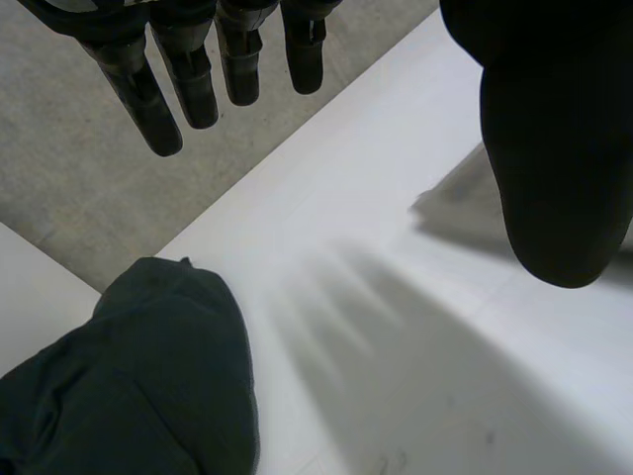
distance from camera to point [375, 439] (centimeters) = 18.6
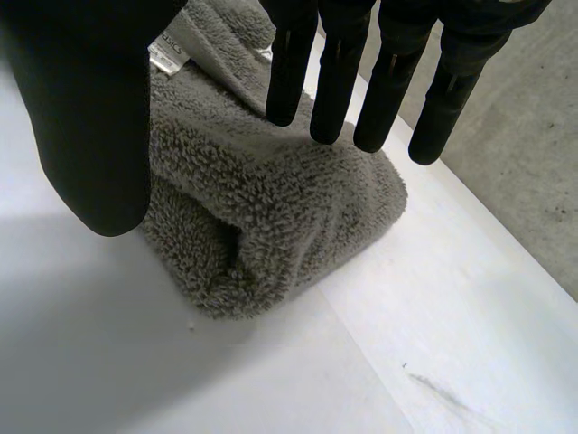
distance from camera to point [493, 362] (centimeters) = 24.0
